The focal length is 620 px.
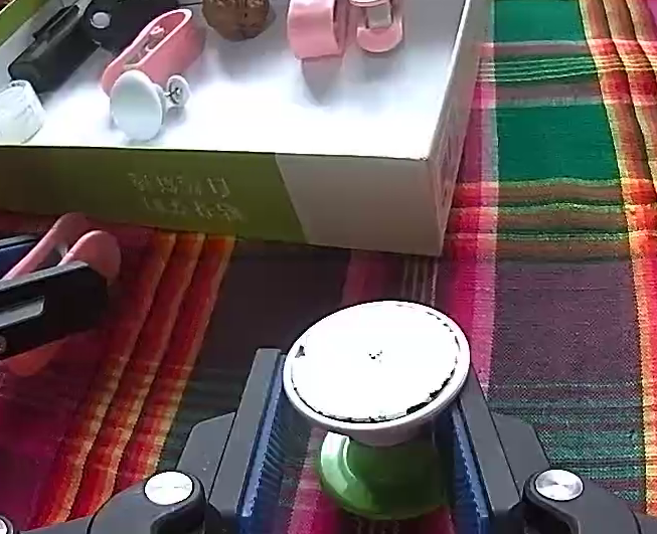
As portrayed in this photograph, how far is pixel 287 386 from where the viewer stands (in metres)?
0.111

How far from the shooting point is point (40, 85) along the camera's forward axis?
26.2 cm

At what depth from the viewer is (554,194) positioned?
167mm

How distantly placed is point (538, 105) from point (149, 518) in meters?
0.172

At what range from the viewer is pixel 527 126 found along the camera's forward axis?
18.6 cm

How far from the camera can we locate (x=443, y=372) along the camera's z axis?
0.106m

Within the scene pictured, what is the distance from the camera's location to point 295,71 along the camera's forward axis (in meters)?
0.230

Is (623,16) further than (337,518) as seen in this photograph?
Yes

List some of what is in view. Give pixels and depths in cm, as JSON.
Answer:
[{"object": "green-stemmed knob", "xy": [377, 395], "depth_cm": 10.7}]

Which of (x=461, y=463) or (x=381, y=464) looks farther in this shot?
(x=381, y=464)

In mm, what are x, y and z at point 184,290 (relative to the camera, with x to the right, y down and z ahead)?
(-42, 7, 177)

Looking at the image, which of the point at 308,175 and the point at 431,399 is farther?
the point at 308,175

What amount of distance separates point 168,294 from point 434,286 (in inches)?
3.00

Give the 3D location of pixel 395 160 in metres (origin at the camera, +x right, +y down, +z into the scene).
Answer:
(0.015, -0.024, 0.139)

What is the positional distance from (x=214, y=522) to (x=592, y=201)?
13.4cm

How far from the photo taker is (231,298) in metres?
0.171

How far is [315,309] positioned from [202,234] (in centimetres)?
4.9

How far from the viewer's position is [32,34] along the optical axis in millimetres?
295
